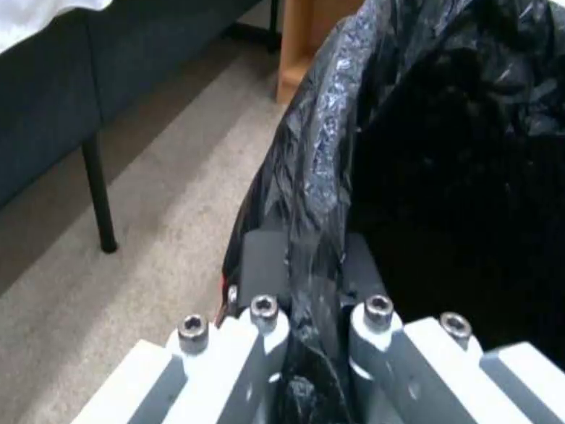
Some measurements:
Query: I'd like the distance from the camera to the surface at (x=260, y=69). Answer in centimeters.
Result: 124.7
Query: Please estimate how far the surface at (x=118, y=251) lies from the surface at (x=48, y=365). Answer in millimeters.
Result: 191
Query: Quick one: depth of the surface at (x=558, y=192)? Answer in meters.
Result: 0.190
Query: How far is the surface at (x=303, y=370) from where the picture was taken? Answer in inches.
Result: 3.4
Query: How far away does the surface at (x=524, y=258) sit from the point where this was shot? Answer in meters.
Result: 0.206
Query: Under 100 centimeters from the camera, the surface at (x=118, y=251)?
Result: yep
